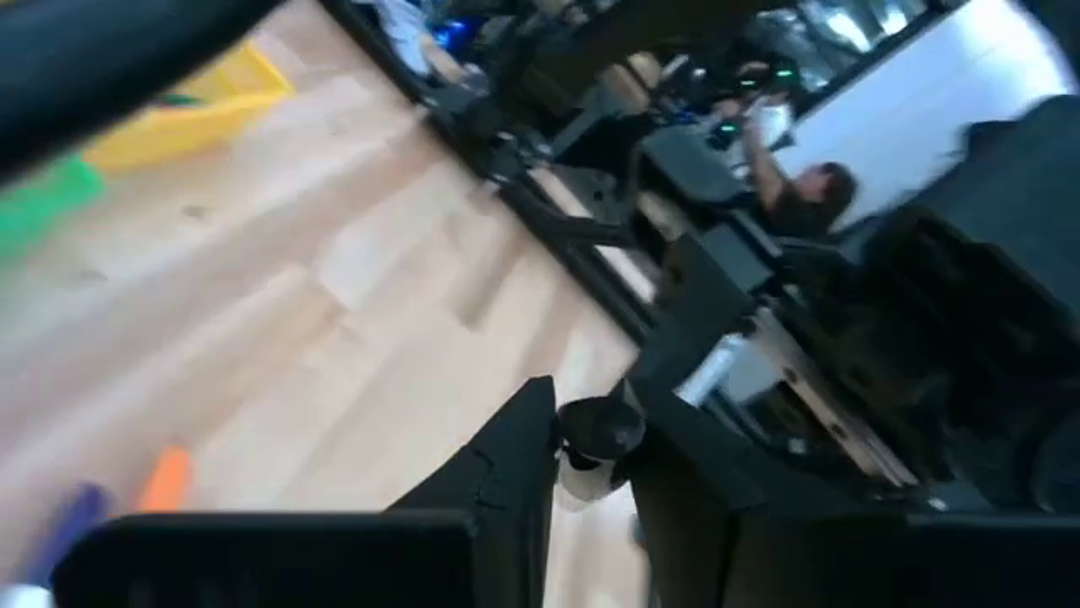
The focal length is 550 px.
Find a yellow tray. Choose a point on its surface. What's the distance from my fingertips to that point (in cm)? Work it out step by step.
Where the fingertips would meet: at (594, 404), depth: about 11.0 cm
Yellow tray: at (152, 132), depth: about 27.5 cm
Ahead = object depth - fingertip depth = 27.5 - 11.0 = 16.5 cm
Right of the fingertips: about -20.9 cm
Down from the fingertips: about -10.9 cm
Distance = sqrt(ahead^2 + right^2 + down^2) = sqrt(16.5^2 + (-20.9)^2 + (-10.9)^2) = 28.8 cm
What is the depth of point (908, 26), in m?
2.579
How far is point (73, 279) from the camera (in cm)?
25.5
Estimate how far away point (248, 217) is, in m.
0.350
